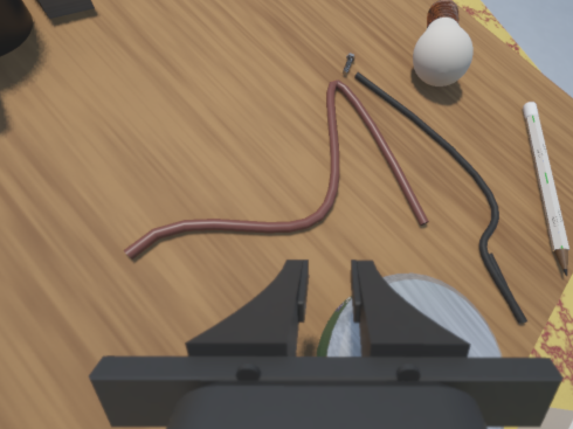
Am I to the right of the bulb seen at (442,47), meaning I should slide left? No
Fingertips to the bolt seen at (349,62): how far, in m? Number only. 0.189
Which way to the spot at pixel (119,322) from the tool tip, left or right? left
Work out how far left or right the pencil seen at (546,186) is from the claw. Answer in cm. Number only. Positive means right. 15.8
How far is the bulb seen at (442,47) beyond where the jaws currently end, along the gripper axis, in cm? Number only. 16.3
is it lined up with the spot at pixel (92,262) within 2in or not No
